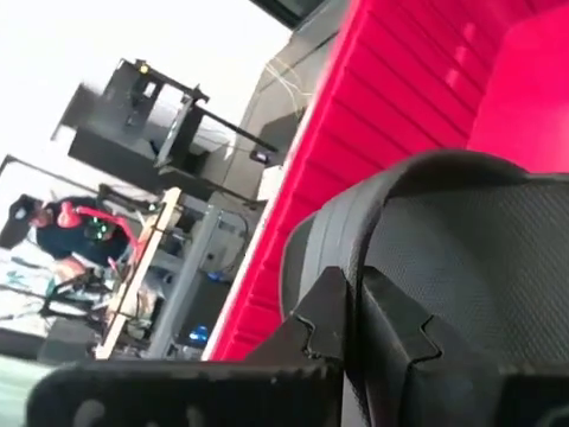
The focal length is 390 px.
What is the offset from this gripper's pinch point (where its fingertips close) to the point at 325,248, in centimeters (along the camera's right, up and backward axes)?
(-0.5, 0.8, -2.4)

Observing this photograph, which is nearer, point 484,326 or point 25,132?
point 484,326

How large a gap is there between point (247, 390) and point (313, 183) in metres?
0.313

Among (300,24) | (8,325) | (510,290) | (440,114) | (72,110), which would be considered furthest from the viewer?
(300,24)

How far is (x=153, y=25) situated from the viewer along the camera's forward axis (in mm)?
4080

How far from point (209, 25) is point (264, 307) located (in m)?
4.686

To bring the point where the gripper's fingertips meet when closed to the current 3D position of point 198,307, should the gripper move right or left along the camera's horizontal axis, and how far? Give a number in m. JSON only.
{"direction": "left", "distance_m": 0.586}

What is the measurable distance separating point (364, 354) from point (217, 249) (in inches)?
120.22

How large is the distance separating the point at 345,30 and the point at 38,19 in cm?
402.9

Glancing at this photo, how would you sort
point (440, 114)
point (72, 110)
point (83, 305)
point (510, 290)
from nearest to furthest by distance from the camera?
point (510, 290) < point (440, 114) < point (83, 305) < point (72, 110)

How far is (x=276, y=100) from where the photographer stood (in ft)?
14.067

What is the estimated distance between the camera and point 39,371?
13.718 feet

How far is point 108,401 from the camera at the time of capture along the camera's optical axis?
0.120ft

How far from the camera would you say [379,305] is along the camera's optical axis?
7.6 centimetres

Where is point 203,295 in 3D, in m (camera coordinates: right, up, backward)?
(-0.536, -0.550, -2.604)

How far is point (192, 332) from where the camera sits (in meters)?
2.594

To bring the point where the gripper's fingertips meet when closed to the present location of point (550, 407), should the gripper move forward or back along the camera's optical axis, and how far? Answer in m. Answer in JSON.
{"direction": "back", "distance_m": 0.075}

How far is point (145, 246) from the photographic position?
8.904 feet

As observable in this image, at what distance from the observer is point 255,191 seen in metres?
3.317

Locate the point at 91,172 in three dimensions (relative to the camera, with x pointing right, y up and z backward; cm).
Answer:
(-163.3, 34.7, -339.5)

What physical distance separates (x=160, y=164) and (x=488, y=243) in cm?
299.5

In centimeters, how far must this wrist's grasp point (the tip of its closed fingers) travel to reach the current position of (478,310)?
4.5

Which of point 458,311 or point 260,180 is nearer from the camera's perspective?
point 458,311

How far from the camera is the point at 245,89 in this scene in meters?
4.678

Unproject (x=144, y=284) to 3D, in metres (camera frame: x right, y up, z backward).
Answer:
(-1.008, -0.510, -2.847)
